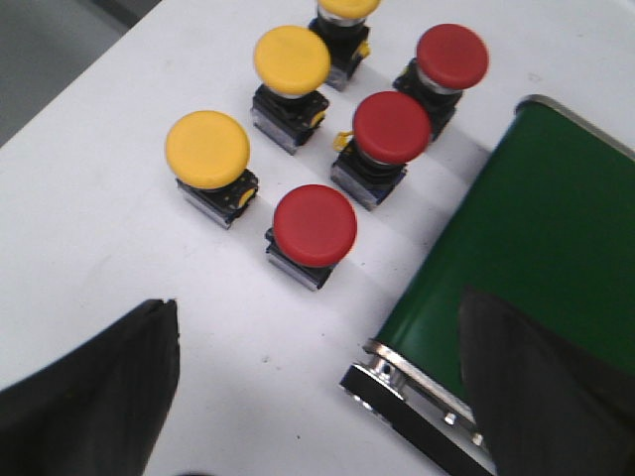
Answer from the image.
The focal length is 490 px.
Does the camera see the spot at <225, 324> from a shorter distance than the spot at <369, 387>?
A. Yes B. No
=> B.
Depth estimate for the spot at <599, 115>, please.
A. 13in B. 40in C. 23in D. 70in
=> A.
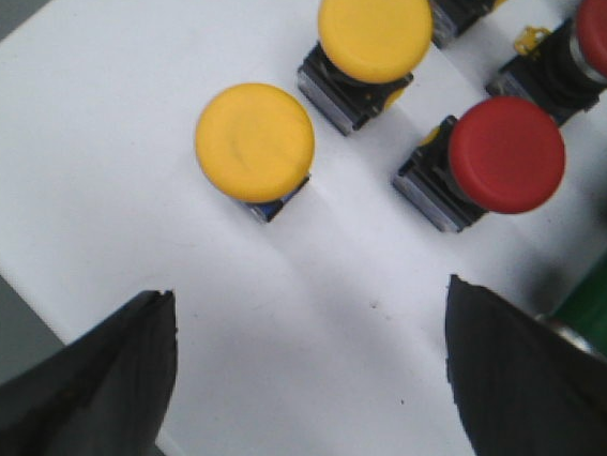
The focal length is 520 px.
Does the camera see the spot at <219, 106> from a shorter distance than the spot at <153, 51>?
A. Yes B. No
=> A.
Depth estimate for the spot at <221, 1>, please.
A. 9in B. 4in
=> A.
